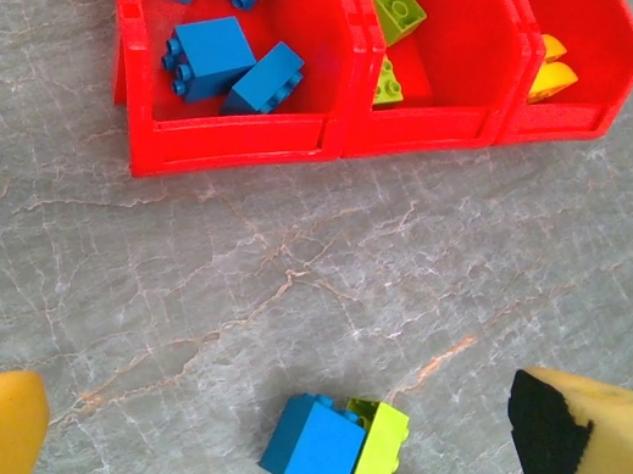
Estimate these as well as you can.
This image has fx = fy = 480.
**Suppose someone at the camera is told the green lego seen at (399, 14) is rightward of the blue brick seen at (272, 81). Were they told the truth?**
yes

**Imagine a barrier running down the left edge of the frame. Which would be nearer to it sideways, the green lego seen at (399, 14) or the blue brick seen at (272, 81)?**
the blue brick

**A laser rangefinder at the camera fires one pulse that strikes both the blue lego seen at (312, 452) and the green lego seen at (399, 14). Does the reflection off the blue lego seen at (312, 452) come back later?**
no

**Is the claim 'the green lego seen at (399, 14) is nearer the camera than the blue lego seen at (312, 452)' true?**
no

